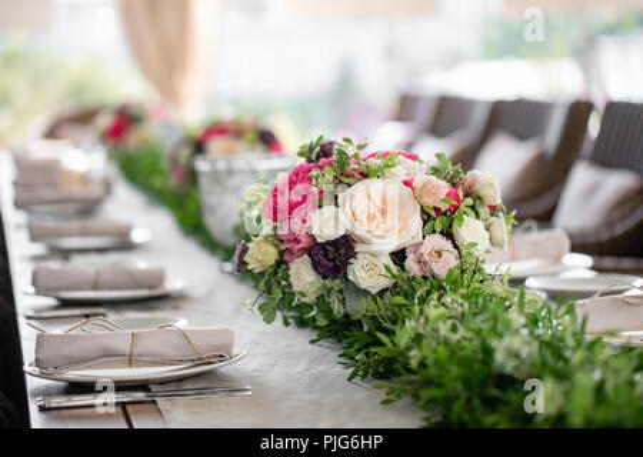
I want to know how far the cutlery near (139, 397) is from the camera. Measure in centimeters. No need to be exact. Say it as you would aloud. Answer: one hundred sixty-six centimetres
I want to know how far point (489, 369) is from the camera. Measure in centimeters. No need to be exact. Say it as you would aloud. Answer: one hundred fifty-one centimetres
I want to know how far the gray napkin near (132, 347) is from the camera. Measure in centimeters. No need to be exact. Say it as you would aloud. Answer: one hundred seventy-three centimetres
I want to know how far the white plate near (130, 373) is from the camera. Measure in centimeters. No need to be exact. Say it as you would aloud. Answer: one hundred seventy centimetres
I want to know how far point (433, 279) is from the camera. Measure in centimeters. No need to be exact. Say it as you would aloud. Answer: one hundred seventy-five centimetres
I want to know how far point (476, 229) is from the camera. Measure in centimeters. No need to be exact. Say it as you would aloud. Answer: one hundred seventy-eight centimetres
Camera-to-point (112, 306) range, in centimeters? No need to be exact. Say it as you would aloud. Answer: two hundred twenty centimetres
